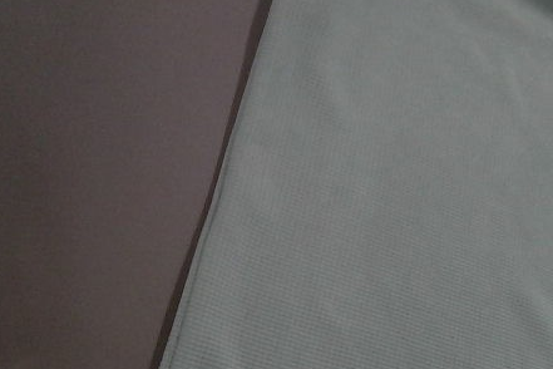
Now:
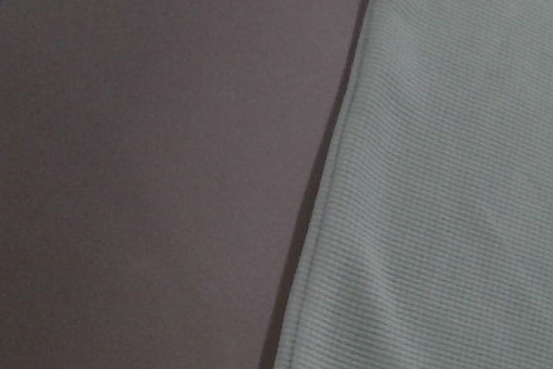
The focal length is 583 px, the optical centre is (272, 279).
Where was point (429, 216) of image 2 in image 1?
[278, 312]
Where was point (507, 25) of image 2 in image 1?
[352, 148]
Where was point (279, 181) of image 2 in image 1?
[149, 287]
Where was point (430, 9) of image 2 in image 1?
[286, 137]
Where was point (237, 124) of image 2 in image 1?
[114, 241]
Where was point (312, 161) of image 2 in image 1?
[179, 269]
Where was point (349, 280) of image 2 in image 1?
out of view
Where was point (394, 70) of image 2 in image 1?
[251, 191]
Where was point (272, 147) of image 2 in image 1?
[144, 259]
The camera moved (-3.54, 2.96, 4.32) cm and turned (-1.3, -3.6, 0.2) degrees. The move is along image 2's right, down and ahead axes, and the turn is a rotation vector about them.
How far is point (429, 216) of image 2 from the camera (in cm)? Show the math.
Same point in image 1: (278, 312)
Lens distortion: small
With the camera's turn undone = (278, 312) rotated by (1.3, 3.6, -0.2) degrees = (315, 299)
Shift in x = 315 - 429 = -114 px
Pixels from centre = 315 - 272 = 43 px
Depth = (focal length · move right - pixels from centre · move ahead) / shift = (583 · (-3.54) - 43 · 4.32) / (-114) = (-2063.82 - 185.76) / (-114) = -2249.58 / (-114) = 19.7 cm
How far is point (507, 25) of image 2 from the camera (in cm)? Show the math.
Same point in image 1: (352, 148)
Lens distortion: small
With the camera's turn undone = (352, 148) rotated by (1.3, 3.6, -0.2) degrees = (390, 132)
Shift in x = 390 - 507 = -117 px
Pixels from centre = 390 - 272 = 118 px
Depth = (focal length · move right - pixels from centre · move ahead) / shift = (583 · (-3.54) - 118 · 4.32) / (-117) = (-2063.82 - 509.76) / (-117) = -2573.58 / (-117) = 22.0 cm
